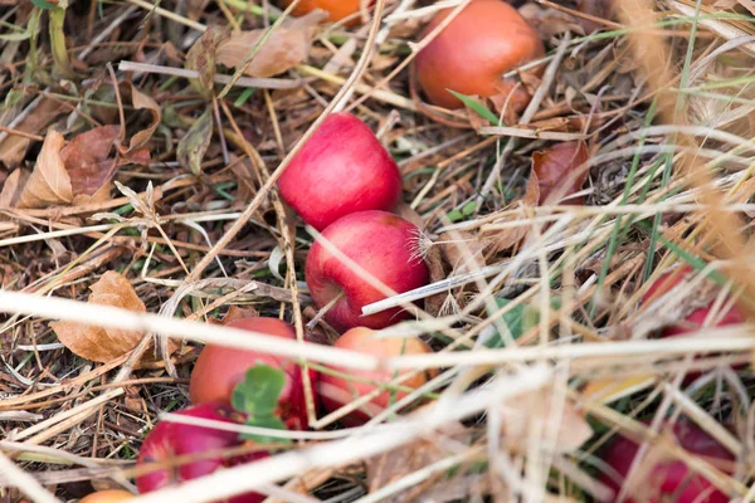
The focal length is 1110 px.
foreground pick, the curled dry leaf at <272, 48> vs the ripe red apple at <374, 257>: ripe red apple
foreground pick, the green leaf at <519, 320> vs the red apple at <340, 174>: green leaf
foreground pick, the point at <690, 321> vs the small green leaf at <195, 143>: point at <690, 321>
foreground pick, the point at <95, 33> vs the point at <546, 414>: point at <546, 414>
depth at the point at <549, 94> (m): 0.685
